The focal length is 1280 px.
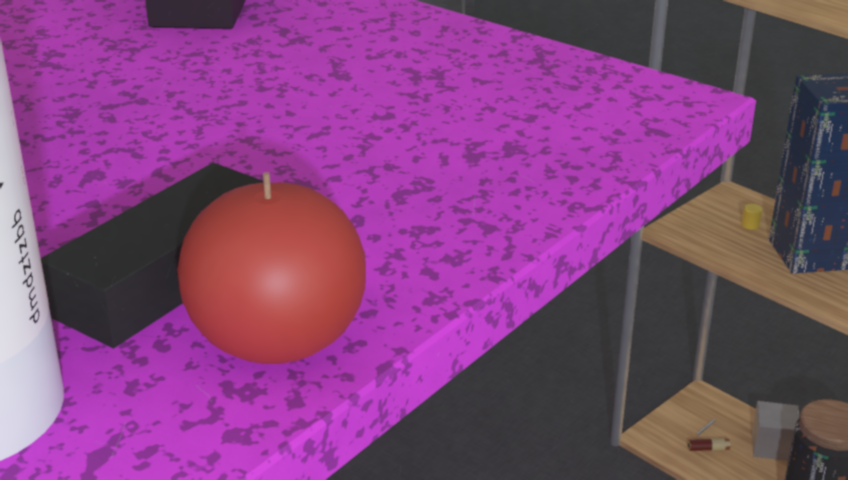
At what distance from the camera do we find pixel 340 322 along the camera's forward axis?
1.617 feet

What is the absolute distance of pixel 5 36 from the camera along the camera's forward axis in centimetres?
80.1

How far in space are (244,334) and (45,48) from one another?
1.244 feet

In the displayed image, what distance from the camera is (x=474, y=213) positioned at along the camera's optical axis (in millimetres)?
616

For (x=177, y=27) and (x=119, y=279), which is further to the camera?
(x=177, y=27)

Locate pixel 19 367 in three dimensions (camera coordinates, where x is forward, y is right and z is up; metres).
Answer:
(0.455, -0.144, -0.045)

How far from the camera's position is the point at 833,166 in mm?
1304

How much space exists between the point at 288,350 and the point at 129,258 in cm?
8.6

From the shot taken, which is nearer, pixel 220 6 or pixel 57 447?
pixel 57 447

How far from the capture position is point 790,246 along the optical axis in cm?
136.6

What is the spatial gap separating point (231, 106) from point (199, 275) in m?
0.253

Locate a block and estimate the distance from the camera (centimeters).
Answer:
[131,260], 52.4 centimeters

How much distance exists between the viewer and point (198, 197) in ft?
1.866

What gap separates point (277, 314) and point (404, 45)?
352 mm

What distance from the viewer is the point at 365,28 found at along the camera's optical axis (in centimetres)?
81.4

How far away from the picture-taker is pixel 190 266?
48.5cm

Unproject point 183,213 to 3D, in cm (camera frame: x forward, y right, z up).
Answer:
(55.7, -10.4, 1.2)

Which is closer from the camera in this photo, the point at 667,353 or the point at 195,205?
the point at 195,205
